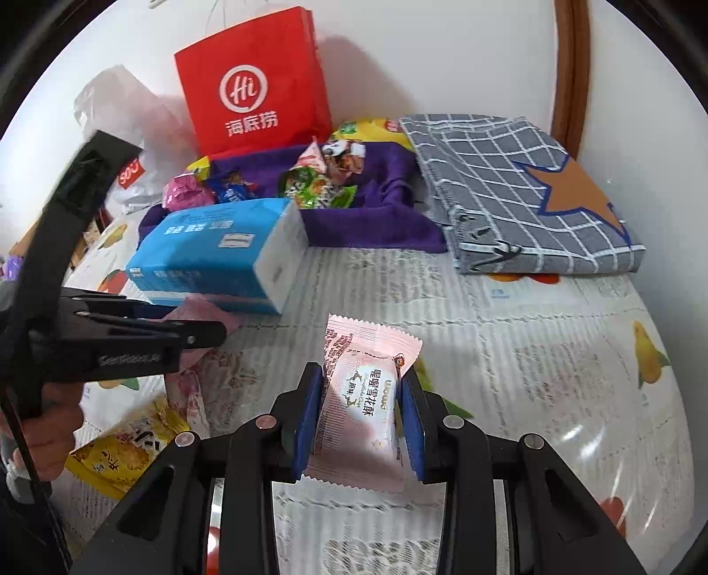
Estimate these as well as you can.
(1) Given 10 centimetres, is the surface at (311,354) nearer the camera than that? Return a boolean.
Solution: false
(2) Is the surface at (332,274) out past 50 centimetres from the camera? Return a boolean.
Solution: false
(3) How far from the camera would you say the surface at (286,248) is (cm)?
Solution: 20.4 centimetres
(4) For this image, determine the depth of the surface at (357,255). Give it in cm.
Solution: 23.8 centimetres
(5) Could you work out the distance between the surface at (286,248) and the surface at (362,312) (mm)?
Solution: 77 millimetres
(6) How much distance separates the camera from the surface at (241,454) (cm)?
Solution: 6.0 centimetres
